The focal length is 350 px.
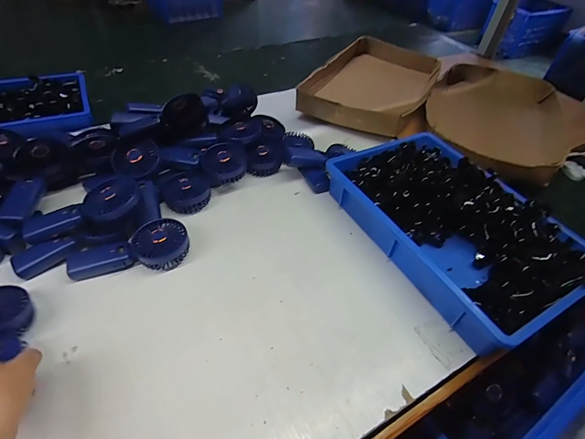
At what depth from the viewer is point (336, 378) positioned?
0.480 metres

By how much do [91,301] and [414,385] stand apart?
0.486 metres

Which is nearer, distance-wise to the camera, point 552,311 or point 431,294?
point 552,311

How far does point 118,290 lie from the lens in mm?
552

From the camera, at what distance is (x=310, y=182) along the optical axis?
2.490 feet

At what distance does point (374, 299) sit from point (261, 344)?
19.9 centimetres

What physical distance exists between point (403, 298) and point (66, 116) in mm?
904

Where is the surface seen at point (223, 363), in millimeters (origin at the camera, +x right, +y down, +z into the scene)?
(-94, 198, 481)

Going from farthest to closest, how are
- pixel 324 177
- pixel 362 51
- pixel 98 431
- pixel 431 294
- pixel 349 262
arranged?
pixel 362 51 > pixel 324 177 > pixel 349 262 > pixel 431 294 > pixel 98 431

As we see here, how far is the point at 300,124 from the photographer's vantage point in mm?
993

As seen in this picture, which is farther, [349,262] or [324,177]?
[324,177]

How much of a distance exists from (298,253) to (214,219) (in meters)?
0.178

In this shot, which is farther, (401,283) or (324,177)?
(324,177)

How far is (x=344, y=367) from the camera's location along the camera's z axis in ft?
1.616

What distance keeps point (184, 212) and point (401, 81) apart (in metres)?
0.998

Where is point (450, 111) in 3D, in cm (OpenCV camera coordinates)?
(55.2, -37.7, 121.0)

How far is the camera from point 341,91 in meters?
1.403

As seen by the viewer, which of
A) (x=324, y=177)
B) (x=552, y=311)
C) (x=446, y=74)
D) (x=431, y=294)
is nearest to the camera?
(x=552, y=311)

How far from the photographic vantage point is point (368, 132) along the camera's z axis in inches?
35.68

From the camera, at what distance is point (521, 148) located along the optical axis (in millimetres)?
1036

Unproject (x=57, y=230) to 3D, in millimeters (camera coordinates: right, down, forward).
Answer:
(-372, 18, 554)

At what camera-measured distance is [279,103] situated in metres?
0.989

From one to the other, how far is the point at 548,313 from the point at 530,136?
2.295 ft
